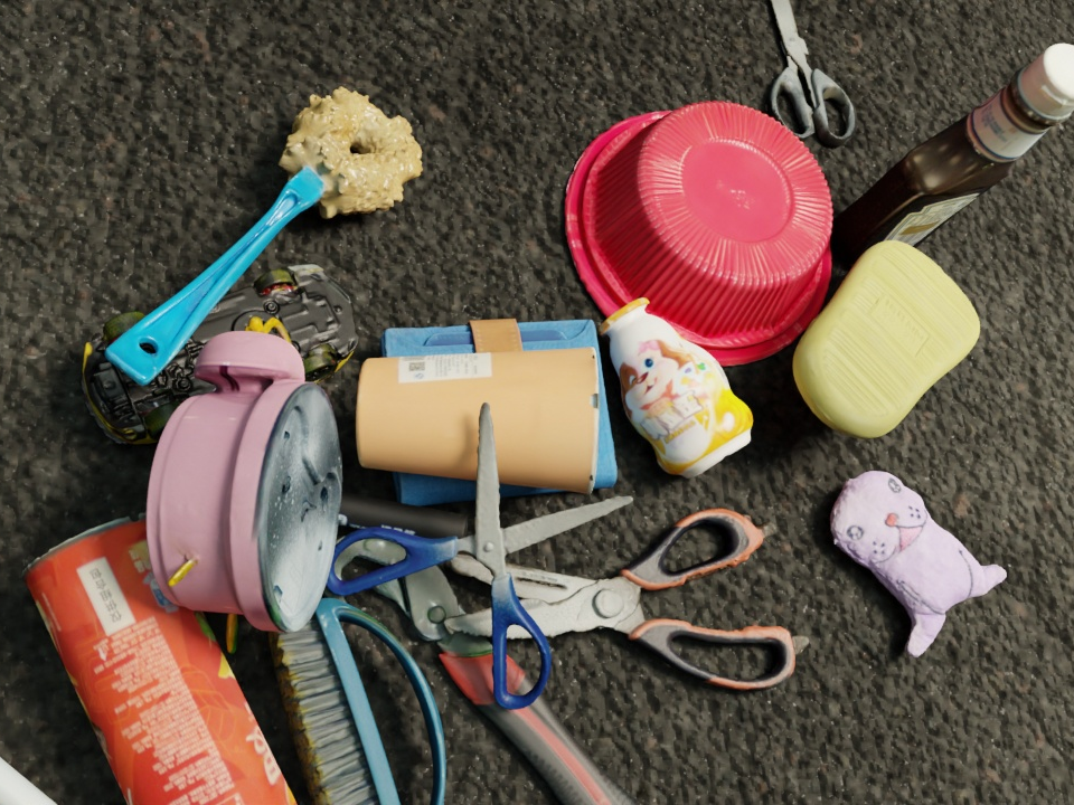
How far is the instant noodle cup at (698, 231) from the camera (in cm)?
66.8
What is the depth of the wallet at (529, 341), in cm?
60.4
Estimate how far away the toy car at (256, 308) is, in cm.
57.1
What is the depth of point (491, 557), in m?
0.520
